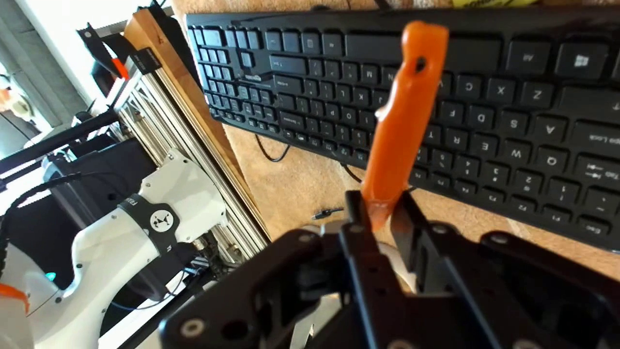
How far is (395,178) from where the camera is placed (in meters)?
0.14

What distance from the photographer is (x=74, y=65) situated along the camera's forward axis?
344.5cm

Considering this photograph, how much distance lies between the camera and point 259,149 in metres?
0.49

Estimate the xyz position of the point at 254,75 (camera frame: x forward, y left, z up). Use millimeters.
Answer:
(376, 62, 106)

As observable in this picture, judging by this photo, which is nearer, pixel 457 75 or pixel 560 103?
pixel 560 103

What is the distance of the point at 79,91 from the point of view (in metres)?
3.72

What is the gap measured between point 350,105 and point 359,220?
181 millimetres

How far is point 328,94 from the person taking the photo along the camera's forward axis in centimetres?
30.9

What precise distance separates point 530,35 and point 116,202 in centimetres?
78.4

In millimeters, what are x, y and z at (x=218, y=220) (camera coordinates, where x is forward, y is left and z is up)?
(707, 188, -88)

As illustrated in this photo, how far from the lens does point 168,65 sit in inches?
23.94

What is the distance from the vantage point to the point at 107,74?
71.9 cm

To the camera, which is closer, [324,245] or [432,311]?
[432,311]

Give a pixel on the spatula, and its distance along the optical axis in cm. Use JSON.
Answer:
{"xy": [404, 116], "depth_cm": 12.7}

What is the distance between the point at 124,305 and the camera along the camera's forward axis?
961mm

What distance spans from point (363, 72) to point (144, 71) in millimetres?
469

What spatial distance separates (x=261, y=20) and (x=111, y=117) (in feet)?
2.13

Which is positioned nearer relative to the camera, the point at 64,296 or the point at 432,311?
the point at 432,311
